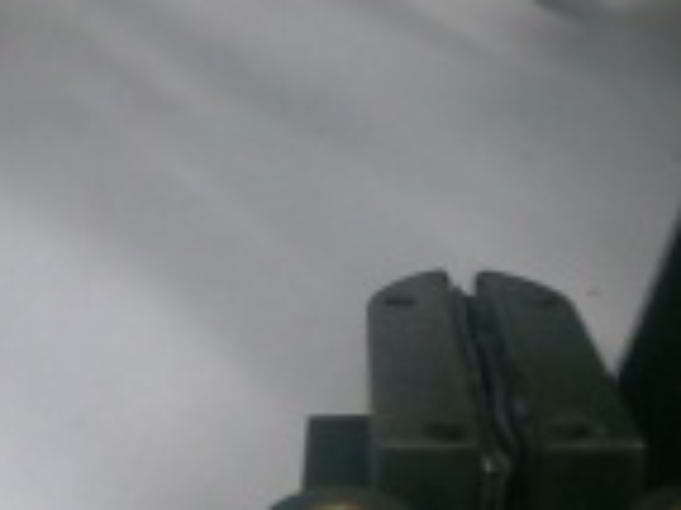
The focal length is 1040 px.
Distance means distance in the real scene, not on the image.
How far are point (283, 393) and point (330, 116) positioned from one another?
4.8 cm

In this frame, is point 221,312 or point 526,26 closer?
point 221,312

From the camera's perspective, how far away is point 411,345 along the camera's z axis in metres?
0.085

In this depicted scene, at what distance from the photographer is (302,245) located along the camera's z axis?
0.477 feet

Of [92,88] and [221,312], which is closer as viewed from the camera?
[221,312]

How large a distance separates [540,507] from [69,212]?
0.097m

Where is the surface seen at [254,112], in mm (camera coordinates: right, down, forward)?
(-13, -22, 160)

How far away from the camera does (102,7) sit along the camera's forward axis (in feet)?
0.572

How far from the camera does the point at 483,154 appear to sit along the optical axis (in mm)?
155

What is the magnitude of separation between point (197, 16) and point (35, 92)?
2.9cm

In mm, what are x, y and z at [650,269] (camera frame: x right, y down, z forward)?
(43, 2, 143)

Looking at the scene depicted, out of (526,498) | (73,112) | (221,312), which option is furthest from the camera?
(73,112)

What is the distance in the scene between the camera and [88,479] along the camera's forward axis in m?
0.125

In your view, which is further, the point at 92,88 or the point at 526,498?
the point at 92,88

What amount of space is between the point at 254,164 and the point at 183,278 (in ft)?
0.073

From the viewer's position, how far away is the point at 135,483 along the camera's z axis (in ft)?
0.407

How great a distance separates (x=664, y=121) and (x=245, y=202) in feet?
0.216

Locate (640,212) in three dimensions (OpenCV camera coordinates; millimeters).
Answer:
(44, -6, 149)

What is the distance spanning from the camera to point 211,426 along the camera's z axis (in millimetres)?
129

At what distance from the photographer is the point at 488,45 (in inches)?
6.64

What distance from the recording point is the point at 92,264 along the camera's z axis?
144 mm

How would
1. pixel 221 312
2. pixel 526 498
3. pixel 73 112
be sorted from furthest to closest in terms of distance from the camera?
1. pixel 73 112
2. pixel 221 312
3. pixel 526 498

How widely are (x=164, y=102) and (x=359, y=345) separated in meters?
0.053
